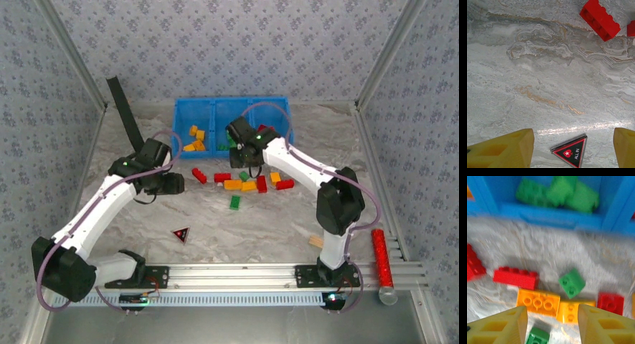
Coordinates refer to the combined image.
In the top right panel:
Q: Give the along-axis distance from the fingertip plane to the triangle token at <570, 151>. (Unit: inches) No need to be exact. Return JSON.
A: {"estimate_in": 4}
